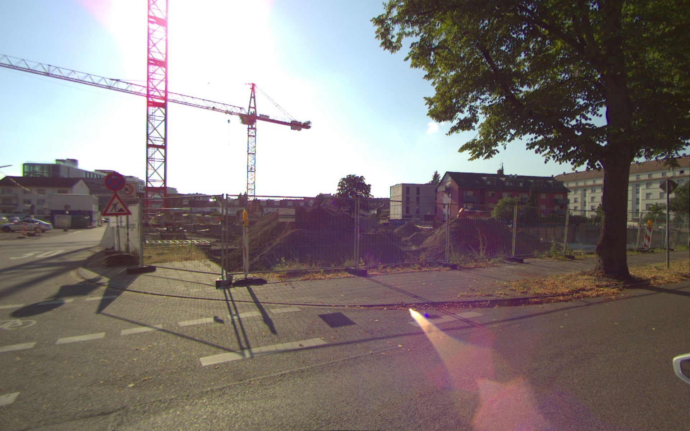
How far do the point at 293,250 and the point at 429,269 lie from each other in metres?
5.95

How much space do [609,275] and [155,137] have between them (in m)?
43.7

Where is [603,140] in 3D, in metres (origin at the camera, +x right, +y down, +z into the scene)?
(6.91, -2.01, 9.57)

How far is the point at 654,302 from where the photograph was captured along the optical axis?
7159 millimetres

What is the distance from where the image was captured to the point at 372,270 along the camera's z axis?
32.0 feet

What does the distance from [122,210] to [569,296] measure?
13.0m

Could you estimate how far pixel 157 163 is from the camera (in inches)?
1533

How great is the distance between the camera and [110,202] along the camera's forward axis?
11485mm

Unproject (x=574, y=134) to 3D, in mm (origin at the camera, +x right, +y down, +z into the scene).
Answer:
(6616, -2358, 10344)

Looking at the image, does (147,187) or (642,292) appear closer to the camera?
(642,292)

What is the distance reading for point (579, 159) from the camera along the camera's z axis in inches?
390

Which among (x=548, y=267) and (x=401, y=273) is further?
(x=548, y=267)

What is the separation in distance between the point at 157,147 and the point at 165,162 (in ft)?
5.52

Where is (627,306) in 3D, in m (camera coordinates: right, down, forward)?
(5.28, 1.61, 6.68)

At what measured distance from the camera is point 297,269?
922 centimetres

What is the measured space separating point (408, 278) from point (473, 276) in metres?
1.94

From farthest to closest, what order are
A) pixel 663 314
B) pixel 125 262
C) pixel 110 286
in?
pixel 125 262, pixel 110 286, pixel 663 314

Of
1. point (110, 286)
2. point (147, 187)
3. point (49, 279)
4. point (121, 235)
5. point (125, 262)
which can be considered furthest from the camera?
point (147, 187)

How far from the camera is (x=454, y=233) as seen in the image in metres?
25.6

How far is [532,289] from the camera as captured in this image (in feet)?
25.0

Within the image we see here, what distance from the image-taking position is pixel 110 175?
37.7ft

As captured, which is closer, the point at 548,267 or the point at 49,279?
the point at 49,279

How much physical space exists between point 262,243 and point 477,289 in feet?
34.2
